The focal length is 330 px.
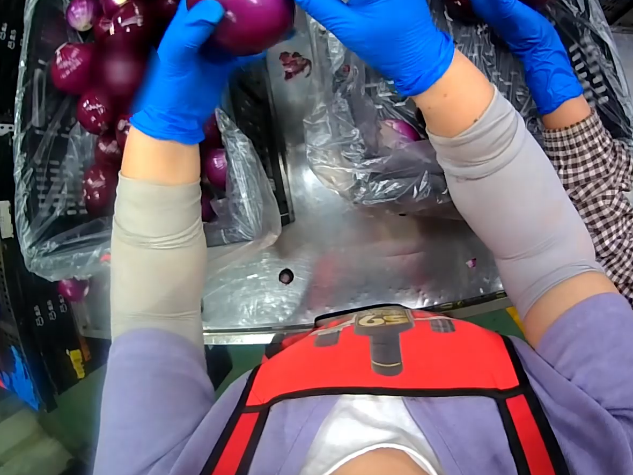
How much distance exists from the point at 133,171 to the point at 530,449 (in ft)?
1.190

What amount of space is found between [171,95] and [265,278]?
15.11 inches

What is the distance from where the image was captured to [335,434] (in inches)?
7.97

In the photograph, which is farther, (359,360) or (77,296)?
(77,296)

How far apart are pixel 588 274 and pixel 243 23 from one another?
33.2 cm

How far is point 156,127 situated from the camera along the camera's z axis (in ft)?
0.741

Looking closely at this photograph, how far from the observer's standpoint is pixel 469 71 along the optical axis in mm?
199

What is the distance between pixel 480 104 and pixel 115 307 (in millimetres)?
359

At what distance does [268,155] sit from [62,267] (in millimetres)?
344

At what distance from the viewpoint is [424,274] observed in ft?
1.757

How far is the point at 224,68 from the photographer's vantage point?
0.245 meters

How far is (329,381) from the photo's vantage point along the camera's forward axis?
0.233m

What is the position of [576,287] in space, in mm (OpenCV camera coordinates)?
(212, 47, 206)

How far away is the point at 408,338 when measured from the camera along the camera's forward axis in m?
0.270

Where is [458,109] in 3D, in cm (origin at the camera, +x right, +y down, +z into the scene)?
(10.1, -8.7, 20.4)

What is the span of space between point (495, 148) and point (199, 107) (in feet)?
0.768

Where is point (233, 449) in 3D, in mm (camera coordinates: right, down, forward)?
(-55, 150, 192)

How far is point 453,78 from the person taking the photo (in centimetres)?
19.5

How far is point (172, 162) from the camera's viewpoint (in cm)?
24.9
